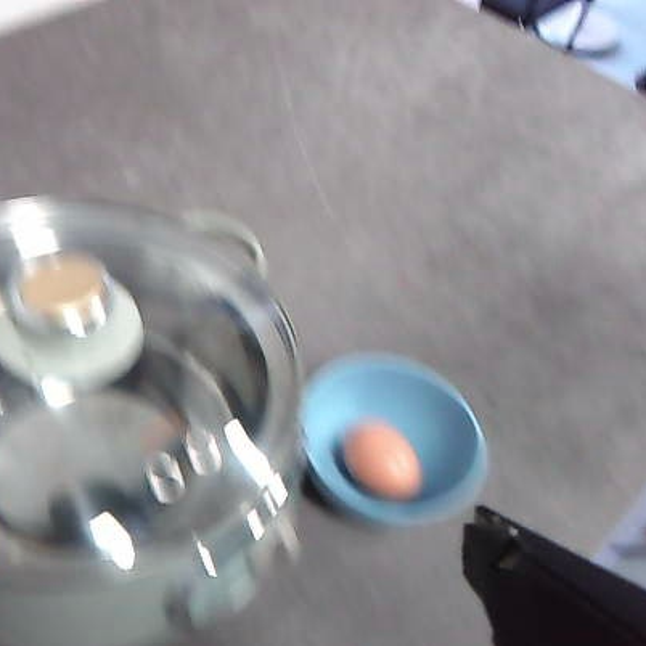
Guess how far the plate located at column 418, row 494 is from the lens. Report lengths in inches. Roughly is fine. Approximately 19 inches
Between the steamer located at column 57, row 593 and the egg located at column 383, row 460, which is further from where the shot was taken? The egg
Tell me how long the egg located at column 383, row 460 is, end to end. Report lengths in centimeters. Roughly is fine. Approximately 6 centimeters
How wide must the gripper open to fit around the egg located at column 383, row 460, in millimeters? Approximately 43 millimeters
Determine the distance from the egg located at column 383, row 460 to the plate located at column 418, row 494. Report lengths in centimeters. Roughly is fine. Approximately 3 centimeters
